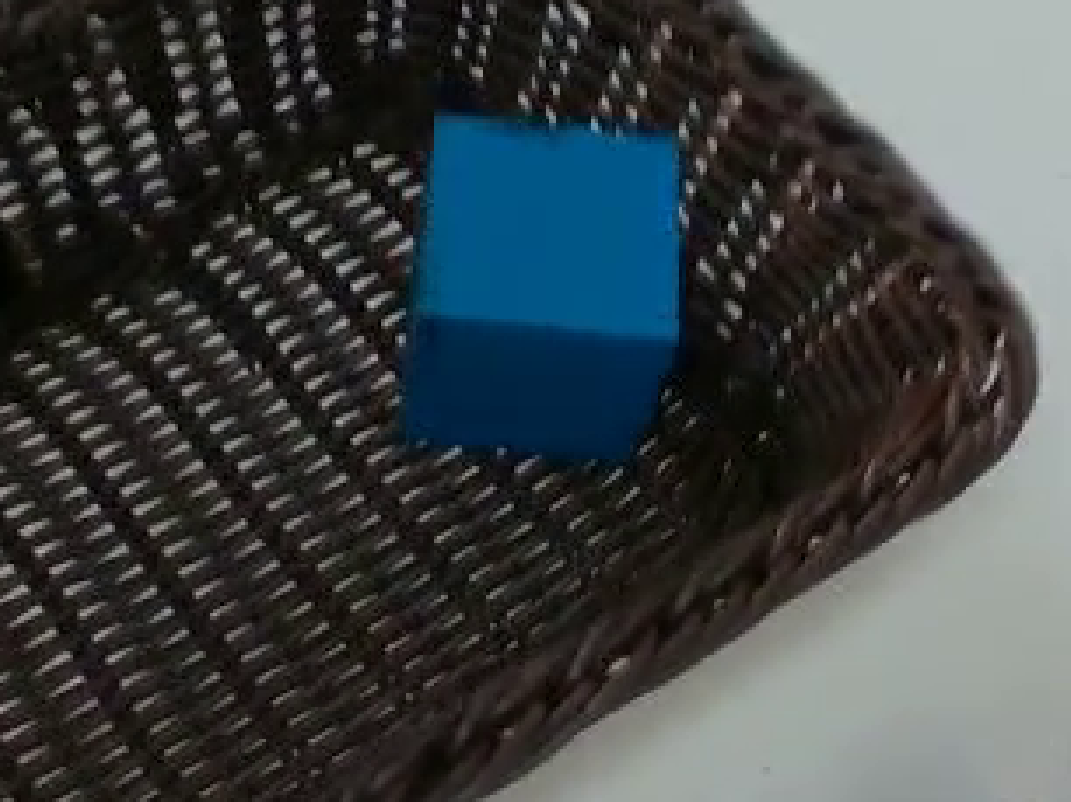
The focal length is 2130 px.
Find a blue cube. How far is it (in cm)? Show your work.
Pixel: (544, 302)
Edge pixels: (413, 277), (678, 302)
Apparent size = √((678 − 413)² + (302 − 277)²) = 266 px
Real size ≈ 5.9 cm
Distance = focal length × real size ÷ apparent size = 2130 × 5.9 ÷ 266 = 47.2 cm
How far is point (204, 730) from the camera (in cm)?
50.8
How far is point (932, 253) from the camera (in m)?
0.450
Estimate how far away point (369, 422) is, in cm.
55.7
